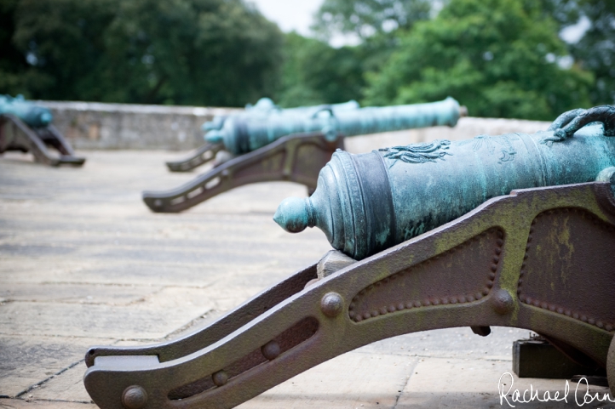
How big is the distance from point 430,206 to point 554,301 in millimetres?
483

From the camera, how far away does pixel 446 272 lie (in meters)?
2.48

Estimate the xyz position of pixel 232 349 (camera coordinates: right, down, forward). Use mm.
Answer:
(-227, 438, 2449)

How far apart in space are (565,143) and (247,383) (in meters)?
1.29

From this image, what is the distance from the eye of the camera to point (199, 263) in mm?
5337

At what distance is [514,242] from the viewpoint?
248cm

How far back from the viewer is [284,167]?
7599 millimetres

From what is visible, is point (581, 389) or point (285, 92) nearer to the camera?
point (581, 389)

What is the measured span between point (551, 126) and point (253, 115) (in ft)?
19.1

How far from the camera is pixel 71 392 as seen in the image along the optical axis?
2777 millimetres

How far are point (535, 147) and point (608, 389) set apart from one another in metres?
0.91

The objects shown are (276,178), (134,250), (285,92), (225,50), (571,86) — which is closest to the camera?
(134,250)

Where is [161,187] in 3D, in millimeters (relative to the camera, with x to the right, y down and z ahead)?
(-1813, -211, 10120)

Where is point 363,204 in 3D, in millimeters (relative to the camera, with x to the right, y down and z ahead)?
(174, 0, 2532)

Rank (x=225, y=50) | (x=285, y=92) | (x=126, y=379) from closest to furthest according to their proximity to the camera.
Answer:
(x=126, y=379) < (x=225, y=50) < (x=285, y=92)

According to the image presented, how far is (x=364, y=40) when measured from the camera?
136 ft

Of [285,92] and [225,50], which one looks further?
[285,92]

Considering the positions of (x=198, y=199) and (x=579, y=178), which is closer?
(x=579, y=178)

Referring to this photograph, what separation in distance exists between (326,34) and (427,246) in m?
41.4

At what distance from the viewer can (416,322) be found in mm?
2482

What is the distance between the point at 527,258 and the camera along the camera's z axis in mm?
2498

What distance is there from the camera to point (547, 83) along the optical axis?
967 inches

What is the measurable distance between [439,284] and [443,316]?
0.10 metres
